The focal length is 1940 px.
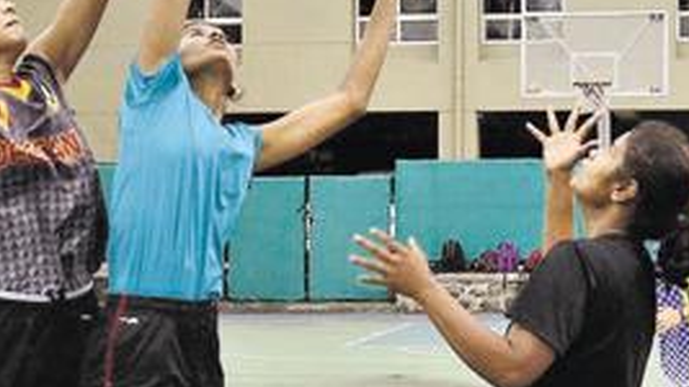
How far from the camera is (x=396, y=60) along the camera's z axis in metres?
33.8

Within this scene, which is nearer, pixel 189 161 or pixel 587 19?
pixel 189 161

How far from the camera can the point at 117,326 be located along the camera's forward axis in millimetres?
5303

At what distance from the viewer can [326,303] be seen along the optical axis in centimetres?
3080

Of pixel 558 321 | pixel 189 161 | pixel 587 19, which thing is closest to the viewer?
pixel 558 321

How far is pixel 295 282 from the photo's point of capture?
101 ft

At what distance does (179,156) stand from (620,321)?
4.49 feet

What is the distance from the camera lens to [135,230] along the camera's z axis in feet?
17.7

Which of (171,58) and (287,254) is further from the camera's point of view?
(287,254)

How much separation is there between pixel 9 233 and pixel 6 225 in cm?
3

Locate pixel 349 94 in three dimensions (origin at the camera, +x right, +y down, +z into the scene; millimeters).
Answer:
(16, -311, 6088)

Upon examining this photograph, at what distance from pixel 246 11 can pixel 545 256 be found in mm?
29584

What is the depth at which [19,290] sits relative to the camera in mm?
5272

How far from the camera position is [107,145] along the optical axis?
34.7m

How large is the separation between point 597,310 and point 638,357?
10.2 inches

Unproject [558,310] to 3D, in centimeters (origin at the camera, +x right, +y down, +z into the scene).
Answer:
(50, 27, 460)

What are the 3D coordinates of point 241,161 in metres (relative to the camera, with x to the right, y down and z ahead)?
(-0.30, -0.09, 5.65)

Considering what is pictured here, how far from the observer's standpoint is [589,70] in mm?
29087

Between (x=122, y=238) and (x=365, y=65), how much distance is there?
1.17 meters

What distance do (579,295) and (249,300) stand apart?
26.4 m

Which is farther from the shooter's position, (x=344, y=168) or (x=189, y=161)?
(x=344, y=168)

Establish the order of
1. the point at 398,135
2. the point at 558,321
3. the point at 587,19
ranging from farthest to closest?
the point at 398,135, the point at 587,19, the point at 558,321

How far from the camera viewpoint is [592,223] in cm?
494
